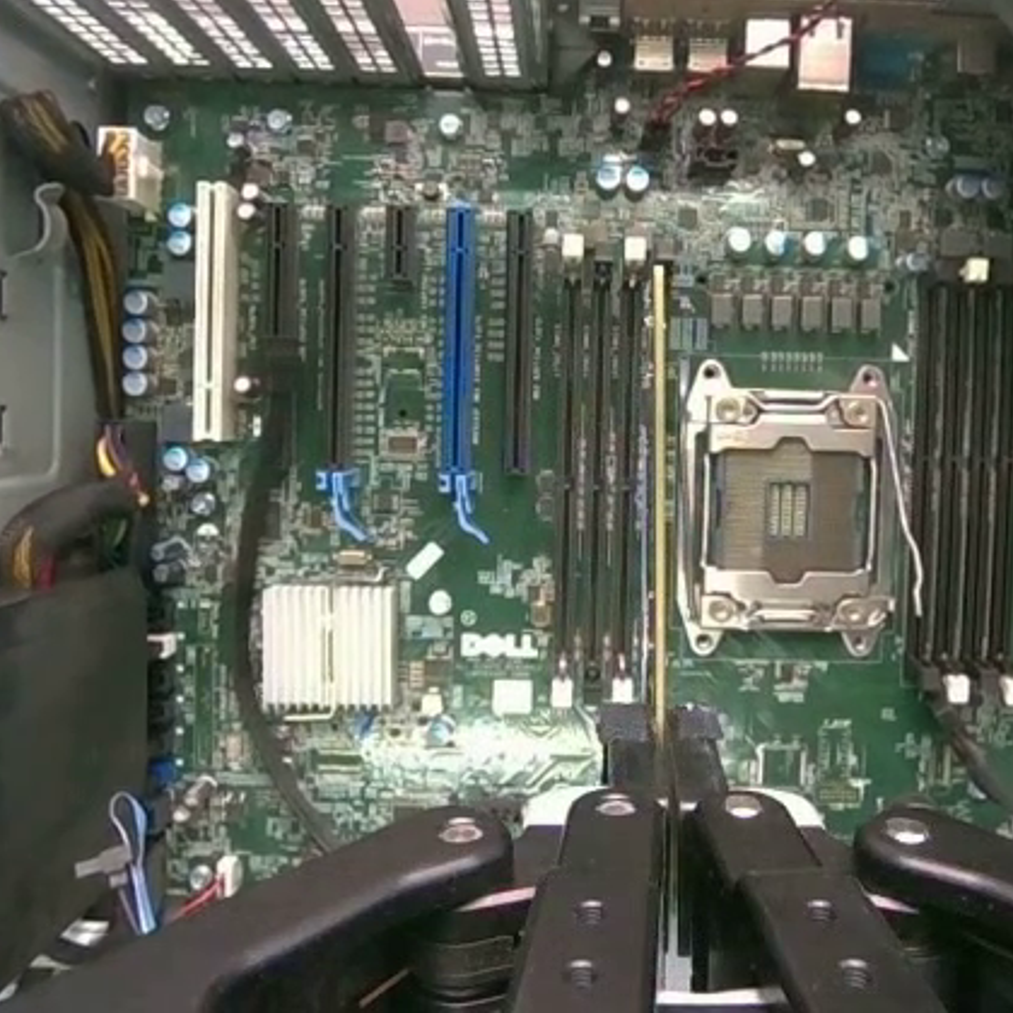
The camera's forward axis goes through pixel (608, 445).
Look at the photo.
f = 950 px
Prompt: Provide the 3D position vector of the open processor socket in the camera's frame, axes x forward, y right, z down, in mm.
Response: (334, 63, 24)

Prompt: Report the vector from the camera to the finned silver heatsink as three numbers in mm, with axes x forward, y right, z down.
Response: (327, -97, 70)

